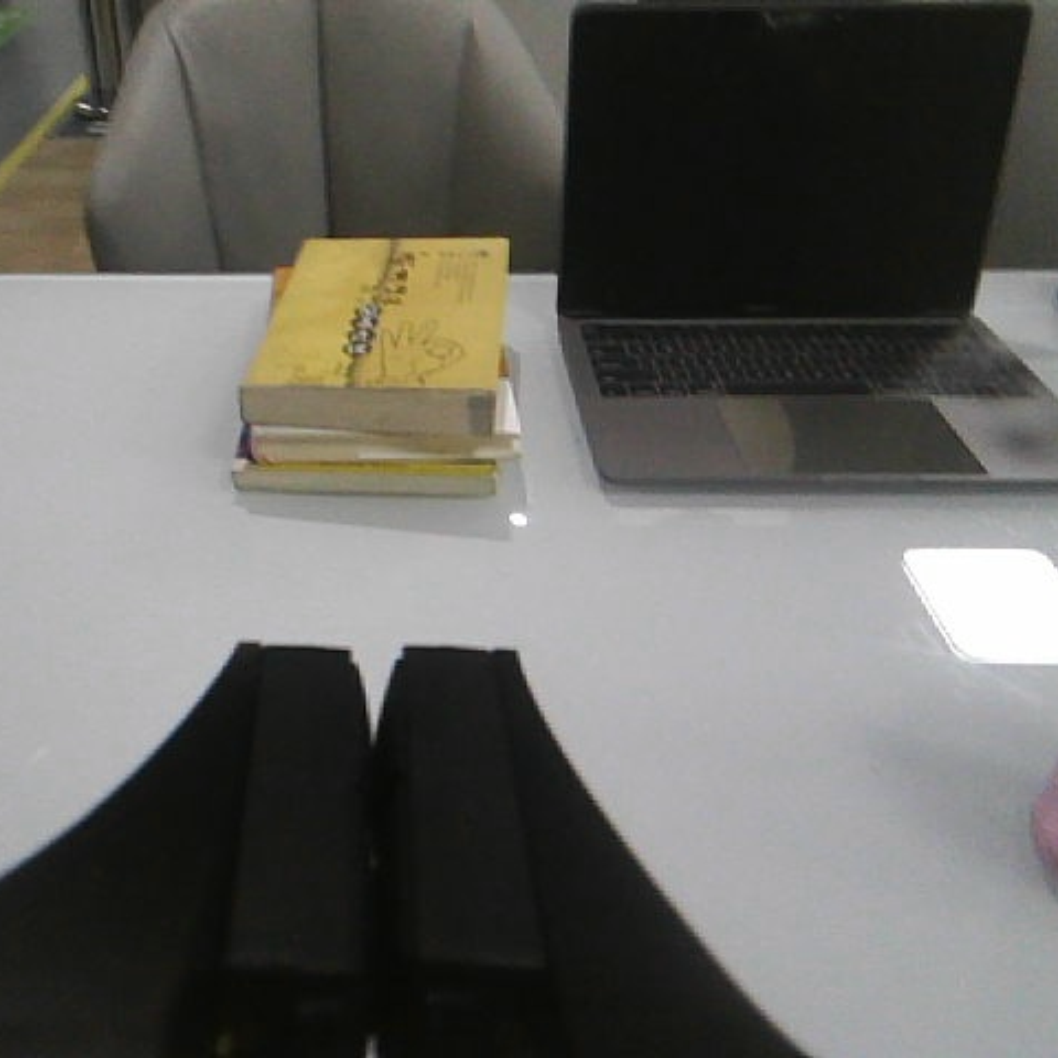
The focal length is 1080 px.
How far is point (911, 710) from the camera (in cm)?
48.9
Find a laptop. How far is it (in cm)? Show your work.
Location: (781, 166)
Edge pixels: (563, 242), (984, 242)
Span in pixels = 984 - 563 = 421 px
True span ≈ 29.6 cm
Distance from the camera = focal length * true span / span in pixels = 1080 * 29.6 / 421 = 75.9 cm
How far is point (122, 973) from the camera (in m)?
0.06
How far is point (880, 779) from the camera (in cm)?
45.8
